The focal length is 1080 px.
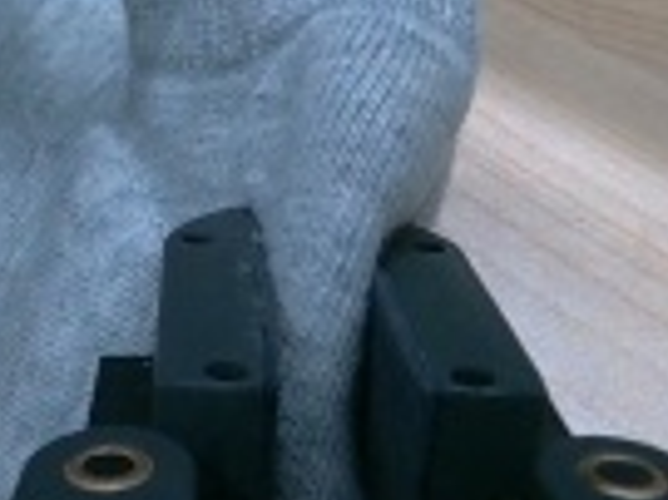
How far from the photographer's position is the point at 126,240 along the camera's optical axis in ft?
0.337

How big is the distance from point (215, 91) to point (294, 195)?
16 mm

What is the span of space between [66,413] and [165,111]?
31mm

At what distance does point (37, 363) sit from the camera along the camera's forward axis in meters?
0.106

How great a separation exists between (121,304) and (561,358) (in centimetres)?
5.6

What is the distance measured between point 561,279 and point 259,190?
0.178 feet

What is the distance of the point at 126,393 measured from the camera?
0.085 metres

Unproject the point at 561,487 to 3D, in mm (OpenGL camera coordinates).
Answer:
(14, -15, -69)

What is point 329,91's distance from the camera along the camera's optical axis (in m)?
0.091

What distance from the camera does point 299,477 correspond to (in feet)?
0.285

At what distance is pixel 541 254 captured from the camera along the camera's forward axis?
140 mm

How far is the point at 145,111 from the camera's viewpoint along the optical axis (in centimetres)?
10.8

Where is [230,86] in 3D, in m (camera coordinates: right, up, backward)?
(-0.010, 0.015, -0.100)

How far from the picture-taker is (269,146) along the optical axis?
9.6 centimetres

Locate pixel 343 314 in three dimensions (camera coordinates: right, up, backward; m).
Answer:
(0.001, -0.005, -0.088)

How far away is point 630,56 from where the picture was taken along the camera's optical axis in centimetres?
15.9
